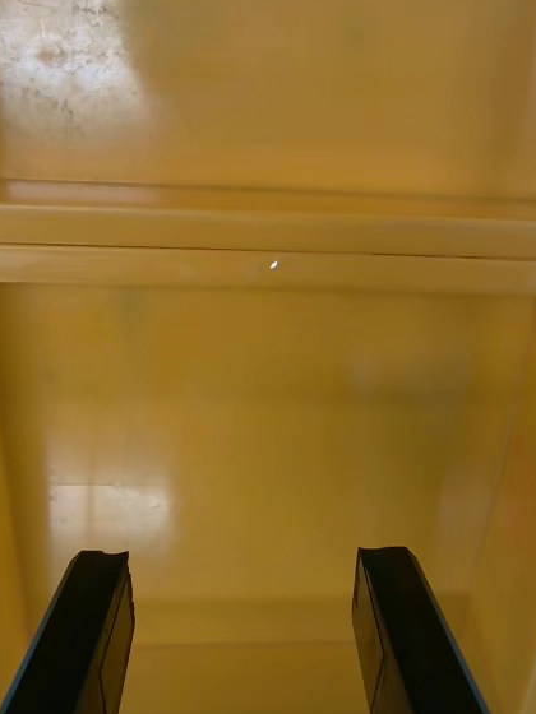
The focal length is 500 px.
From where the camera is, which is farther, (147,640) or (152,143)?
(147,640)

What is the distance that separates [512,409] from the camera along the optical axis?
0.30 m

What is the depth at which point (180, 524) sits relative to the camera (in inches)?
12.45

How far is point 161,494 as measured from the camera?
307 millimetres

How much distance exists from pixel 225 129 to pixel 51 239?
10.1 centimetres

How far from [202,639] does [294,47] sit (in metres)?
0.37

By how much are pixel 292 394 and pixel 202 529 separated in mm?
108

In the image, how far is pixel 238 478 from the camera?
0.31 meters

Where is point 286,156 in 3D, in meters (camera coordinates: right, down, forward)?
(0.009, -0.098, 0.240)

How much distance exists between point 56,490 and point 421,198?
0.27m

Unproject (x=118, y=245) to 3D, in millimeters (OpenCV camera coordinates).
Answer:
(-58, -43, 189)

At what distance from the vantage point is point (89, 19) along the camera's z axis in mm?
211

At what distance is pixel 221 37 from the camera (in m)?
0.22

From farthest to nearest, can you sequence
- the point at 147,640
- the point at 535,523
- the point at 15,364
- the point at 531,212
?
the point at 147,640
the point at 535,523
the point at 15,364
the point at 531,212

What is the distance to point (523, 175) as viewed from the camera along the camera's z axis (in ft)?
0.83

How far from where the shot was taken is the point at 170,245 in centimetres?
19.0

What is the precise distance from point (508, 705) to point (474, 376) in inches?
8.34

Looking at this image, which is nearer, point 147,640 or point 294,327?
point 294,327

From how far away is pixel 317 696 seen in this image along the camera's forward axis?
34.5 cm

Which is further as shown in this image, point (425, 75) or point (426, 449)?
point (426, 449)

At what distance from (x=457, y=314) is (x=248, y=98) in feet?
0.52

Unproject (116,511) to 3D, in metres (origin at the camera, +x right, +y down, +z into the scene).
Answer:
(-0.093, 0.095, 0.309)

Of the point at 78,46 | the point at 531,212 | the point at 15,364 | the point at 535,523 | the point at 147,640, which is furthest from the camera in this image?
the point at 147,640
